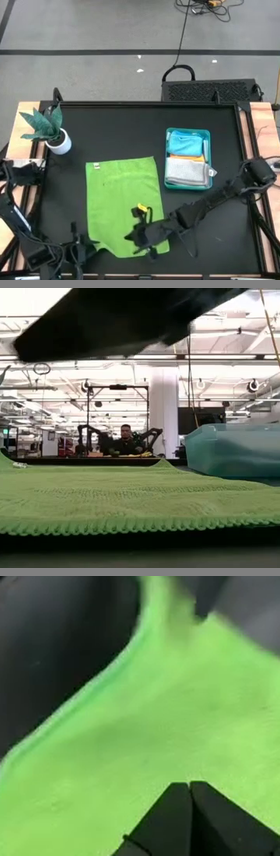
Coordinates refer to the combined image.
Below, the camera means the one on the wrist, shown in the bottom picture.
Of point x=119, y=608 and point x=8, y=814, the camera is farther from point x=119, y=608.
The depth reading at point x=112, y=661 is 23.6 cm.
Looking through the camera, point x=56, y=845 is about 17.4 cm away.
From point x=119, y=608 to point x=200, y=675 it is 6.3 cm.
